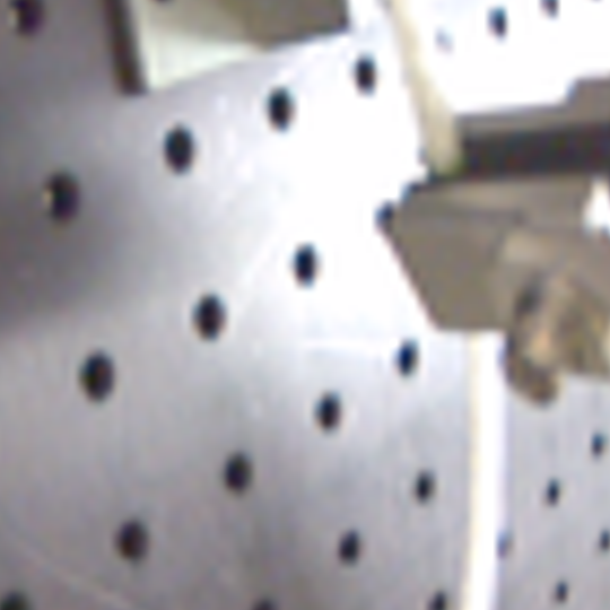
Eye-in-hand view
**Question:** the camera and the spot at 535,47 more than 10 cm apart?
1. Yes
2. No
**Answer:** 1. Yes

